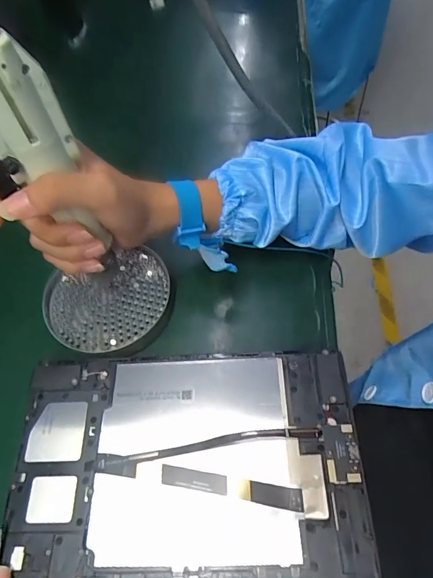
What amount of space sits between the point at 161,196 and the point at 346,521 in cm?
25.4

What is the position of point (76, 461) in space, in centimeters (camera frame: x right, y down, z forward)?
(-9.9, 12.2, 28.1)

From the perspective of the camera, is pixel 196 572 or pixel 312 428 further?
pixel 312 428

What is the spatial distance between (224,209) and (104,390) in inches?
6.67

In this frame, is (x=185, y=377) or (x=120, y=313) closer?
(x=185, y=377)

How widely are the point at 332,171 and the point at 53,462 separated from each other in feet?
1.001

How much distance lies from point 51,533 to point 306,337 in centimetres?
23.6

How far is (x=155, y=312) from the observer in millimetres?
352

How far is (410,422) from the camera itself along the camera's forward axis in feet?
1.306

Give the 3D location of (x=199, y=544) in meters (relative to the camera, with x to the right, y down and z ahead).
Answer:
(-0.011, 0.162, 0.251)

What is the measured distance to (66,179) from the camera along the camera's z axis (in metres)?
0.230

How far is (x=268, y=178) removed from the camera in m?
0.315

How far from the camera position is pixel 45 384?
0.309 metres

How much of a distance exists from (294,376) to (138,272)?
17.3 centimetres

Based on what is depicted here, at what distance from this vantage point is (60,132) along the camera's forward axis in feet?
0.746

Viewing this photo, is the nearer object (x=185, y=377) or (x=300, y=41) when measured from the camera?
(x=185, y=377)

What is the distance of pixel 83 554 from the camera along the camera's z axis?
253 millimetres

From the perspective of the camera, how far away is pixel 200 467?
273mm

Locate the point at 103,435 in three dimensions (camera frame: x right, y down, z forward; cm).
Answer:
(-8.3, 10.7, 28.9)

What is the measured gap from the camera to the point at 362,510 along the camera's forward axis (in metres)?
0.252

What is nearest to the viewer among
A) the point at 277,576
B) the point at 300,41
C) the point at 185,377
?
the point at 277,576

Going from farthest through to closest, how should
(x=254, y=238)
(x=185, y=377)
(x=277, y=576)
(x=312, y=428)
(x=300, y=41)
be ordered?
(x=300, y=41)
(x=254, y=238)
(x=185, y=377)
(x=312, y=428)
(x=277, y=576)

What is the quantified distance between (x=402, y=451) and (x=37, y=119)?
1.368 ft
